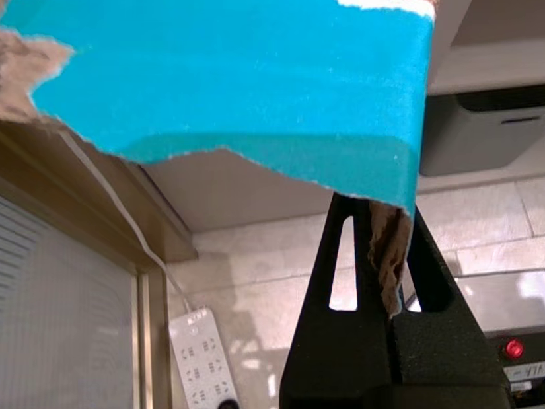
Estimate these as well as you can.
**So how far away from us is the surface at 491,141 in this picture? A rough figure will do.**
79 cm.

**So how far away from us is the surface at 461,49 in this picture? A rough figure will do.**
60 cm.

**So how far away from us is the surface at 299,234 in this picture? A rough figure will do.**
97 cm.

